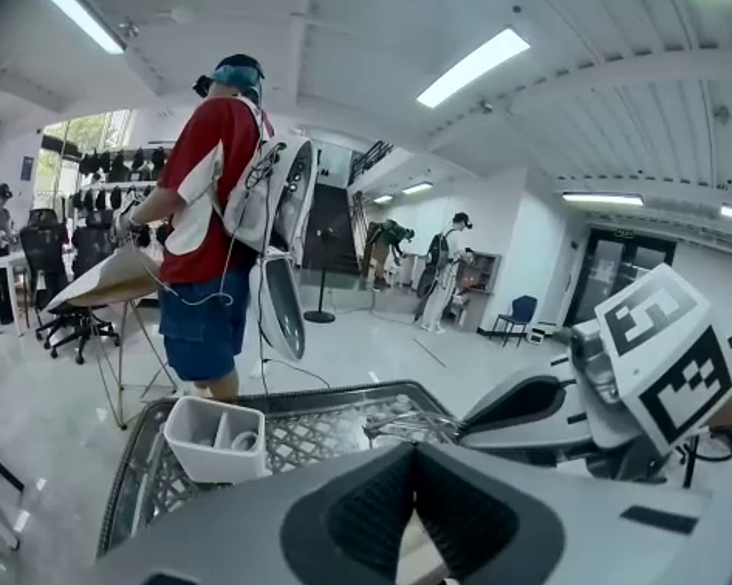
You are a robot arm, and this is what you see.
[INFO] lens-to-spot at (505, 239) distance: 3.1m
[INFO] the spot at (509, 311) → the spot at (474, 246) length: 1.3m
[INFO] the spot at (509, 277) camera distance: 3.2m
